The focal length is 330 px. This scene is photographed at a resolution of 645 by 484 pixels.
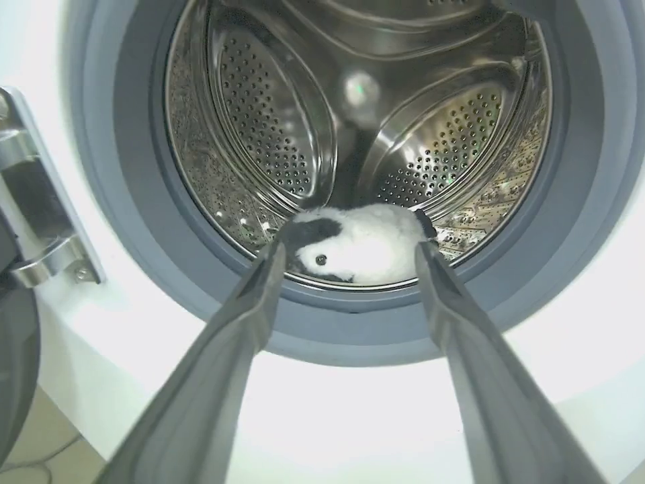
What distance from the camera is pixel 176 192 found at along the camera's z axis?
295 millimetres

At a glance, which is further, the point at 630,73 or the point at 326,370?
the point at 326,370

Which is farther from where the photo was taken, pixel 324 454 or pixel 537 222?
pixel 324 454

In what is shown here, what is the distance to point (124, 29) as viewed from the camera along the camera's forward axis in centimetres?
16.9

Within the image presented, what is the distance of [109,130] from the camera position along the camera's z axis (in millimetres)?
201

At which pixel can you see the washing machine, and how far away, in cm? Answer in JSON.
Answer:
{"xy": [635, 302], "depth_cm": 21.5}

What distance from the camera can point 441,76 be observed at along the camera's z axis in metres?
0.487

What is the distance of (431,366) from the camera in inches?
11.07

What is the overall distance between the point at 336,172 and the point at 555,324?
43.5 cm

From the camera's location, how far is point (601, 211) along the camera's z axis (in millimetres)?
181

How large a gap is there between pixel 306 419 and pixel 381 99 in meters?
0.463

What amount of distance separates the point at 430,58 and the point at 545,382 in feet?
1.473

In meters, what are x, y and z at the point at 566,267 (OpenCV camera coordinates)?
(0.164, 0.017, 0.205)

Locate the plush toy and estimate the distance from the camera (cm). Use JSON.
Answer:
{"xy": [365, 246], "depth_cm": 40.3}

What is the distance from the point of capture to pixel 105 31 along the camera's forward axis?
170 mm

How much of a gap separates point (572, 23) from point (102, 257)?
1.092ft

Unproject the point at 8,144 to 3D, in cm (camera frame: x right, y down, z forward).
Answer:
(-18.3, -5.7, 19.9)

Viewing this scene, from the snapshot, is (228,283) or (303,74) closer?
(228,283)

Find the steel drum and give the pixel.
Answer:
(265, 121)

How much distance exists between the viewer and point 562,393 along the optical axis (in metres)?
0.252
